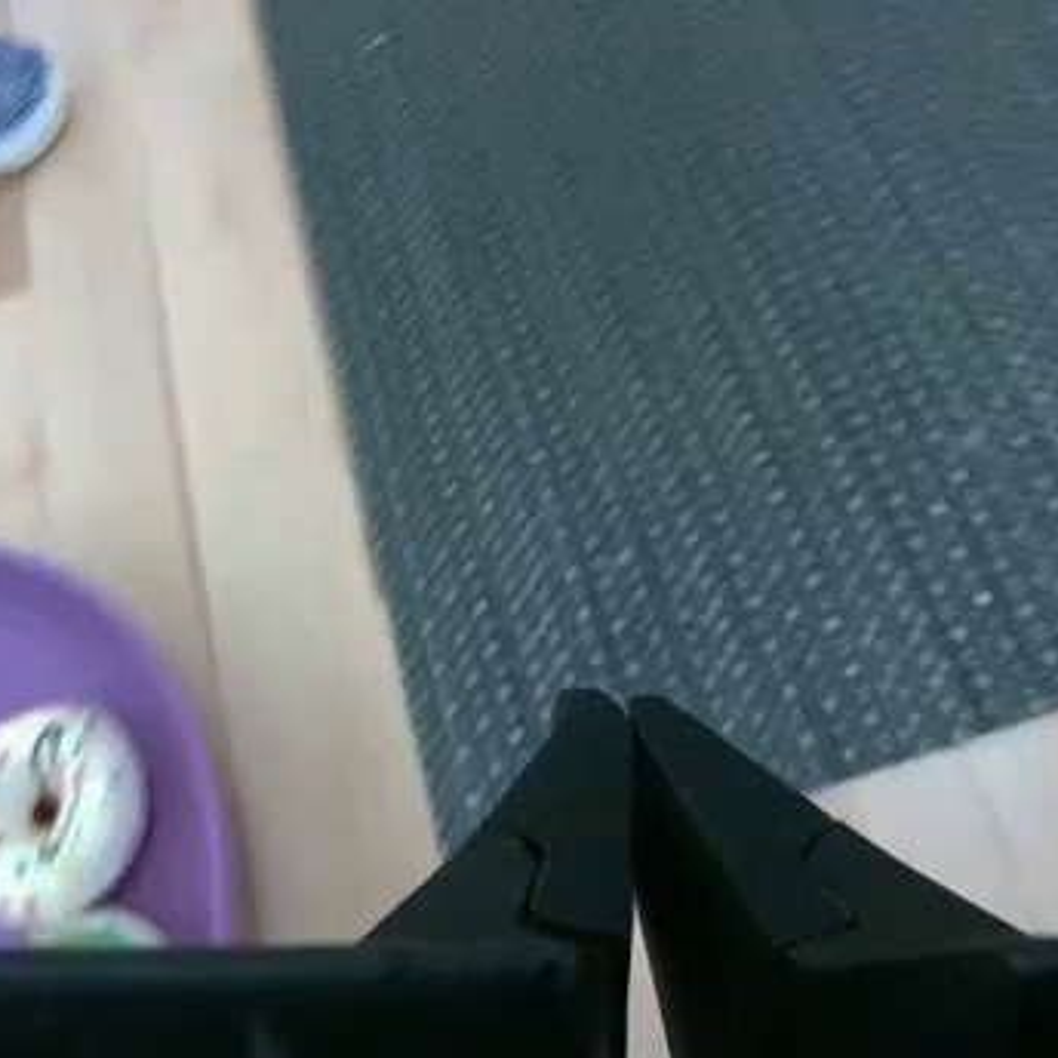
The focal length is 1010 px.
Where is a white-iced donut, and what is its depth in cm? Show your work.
Position in the image: (44, 810)
Edges: (43, 708), (43, 924)
Size in pixels = 924 − 708 = 216 px
True size ≈ 4.6 cm
Distance = focal length × true size ÷ size in pixels = 1010 × 4.6 ÷ 216 = 21.5 cm
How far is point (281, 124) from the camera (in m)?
0.302
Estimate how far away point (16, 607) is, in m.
0.246
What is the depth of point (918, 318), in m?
0.223
